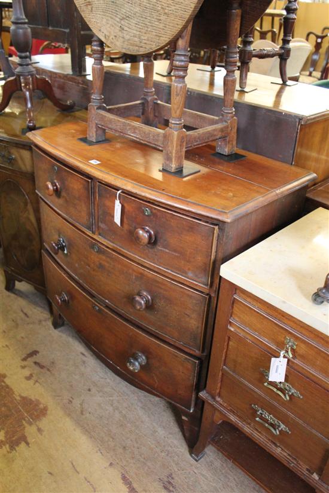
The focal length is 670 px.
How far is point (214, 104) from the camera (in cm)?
206.1
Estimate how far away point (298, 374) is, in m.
1.58
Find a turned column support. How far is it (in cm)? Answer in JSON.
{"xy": [177, 107], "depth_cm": 171.3}
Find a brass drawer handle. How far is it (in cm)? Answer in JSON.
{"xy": [282, 386], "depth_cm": 162.5}
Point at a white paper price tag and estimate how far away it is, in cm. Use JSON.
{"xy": [118, 210], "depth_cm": 180.4}
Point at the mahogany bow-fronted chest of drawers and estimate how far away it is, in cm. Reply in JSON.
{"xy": [150, 249], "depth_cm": 177.8}
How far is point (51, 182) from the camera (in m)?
2.04
